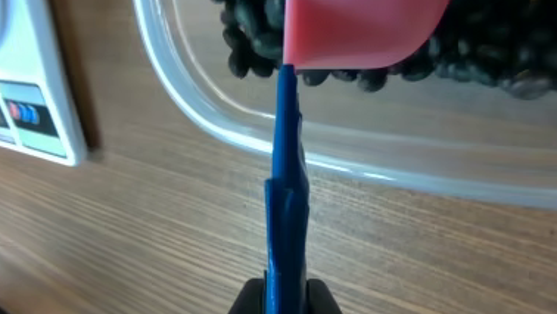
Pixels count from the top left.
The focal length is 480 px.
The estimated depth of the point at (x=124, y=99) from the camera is 295 mm.
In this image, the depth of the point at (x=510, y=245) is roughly 181 mm.
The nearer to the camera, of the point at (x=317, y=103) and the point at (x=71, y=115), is the point at (x=317, y=103).
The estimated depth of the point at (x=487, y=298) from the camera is 196 mm.
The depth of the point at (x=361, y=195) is 214 mm.
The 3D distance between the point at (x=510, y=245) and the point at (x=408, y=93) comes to 69 mm.
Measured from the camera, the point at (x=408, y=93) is 182 mm away.
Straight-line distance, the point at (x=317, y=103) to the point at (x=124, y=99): 141 mm.
